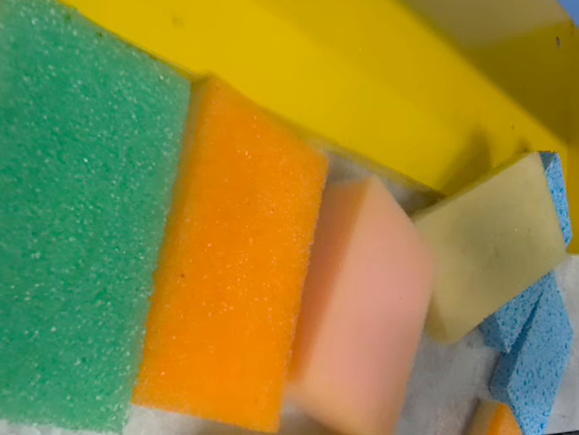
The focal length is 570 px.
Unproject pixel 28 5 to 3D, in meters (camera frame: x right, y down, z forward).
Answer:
(-0.076, -0.057, 0.164)

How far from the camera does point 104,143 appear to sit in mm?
179

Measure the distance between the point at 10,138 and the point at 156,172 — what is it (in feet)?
0.160

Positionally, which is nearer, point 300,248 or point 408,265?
point 300,248

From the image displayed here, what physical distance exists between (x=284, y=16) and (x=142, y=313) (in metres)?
0.141

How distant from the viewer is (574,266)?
55.5cm

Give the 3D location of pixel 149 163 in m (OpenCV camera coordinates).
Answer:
(-0.048, -0.017, 0.191)

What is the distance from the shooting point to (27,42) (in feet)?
0.534

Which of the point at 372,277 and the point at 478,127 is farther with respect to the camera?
the point at 478,127

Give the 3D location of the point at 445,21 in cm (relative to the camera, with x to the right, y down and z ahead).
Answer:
(9.4, -11.1, 36.2)

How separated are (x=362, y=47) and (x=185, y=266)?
0.159 metres

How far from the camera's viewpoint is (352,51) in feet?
0.963

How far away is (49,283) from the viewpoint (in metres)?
0.162

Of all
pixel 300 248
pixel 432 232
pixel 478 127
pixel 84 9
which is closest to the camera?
pixel 84 9

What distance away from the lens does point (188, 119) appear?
21.3cm

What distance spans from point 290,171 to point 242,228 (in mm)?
37

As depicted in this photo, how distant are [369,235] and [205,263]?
9.2 centimetres

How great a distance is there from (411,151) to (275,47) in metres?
0.116

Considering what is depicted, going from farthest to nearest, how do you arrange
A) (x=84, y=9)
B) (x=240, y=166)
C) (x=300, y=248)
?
(x=300, y=248)
(x=240, y=166)
(x=84, y=9)

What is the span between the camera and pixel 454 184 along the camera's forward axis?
36.8 centimetres

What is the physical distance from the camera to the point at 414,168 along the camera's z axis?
1.097 feet

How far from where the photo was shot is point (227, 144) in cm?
21.7
